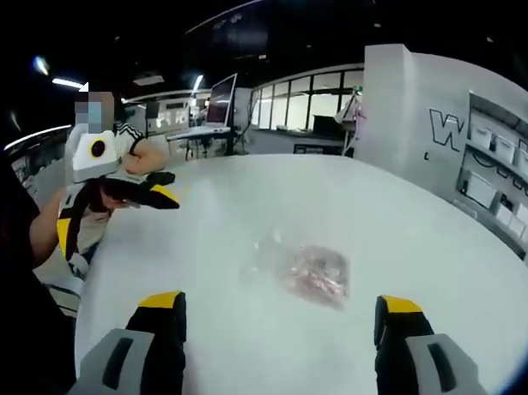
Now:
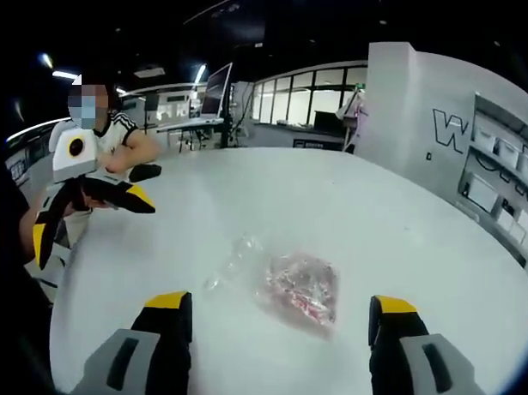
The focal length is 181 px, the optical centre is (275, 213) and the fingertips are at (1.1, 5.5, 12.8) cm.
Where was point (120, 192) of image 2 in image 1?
[143, 190]
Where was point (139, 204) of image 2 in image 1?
[164, 200]
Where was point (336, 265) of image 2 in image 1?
[346, 254]
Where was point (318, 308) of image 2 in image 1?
[334, 286]
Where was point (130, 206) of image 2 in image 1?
[153, 203]
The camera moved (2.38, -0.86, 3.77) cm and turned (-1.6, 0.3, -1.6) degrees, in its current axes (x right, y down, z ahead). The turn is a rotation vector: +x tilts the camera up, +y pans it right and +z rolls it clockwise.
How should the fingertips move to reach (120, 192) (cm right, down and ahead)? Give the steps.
Same point in image 1: (143, 190)
Lens distortion: too large to triangulate
Depth ≈ 17.6 cm
Right of the camera ≈ -20.9 cm
Down from the camera ≈ -2.9 cm
From the fingertips = (right, down, depth) − fingertips = (-20.9, -2.9, 17.6) − (1.1, 5.5, 12.8) = (-22.0, -8.4, 4.8) cm
Would closing now pinch that exact spot? no
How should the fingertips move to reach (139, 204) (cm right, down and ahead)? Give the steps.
Same point in image 1: (164, 200)
Lens distortion: too large to triangulate
Depth ≈ 19.5 cm
Right of the camera ≈ -18.5 cm
Down from the camera ≈ -1.3 cm
From the fingertips = (right, down, depth) − fingertips = (-18.5, -1.3, 19.5) − (1.1, 5.5, 12.8) = (-19.6, -6.8, 6.7) cm
Would closing now pinch that exact spot? no
